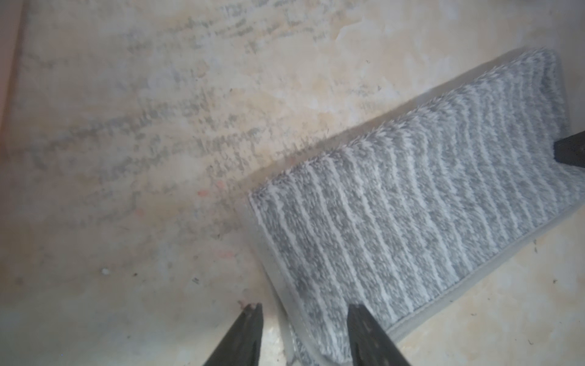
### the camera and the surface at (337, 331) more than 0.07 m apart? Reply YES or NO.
YES.

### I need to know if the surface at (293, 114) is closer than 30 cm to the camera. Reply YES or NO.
YES.

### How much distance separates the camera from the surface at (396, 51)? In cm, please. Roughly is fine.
15 cm.

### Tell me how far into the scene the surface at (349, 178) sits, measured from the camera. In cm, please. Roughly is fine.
13 cm.

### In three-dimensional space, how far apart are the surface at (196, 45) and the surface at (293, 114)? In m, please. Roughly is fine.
0.07 m.

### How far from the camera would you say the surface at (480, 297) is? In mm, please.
148 mm.

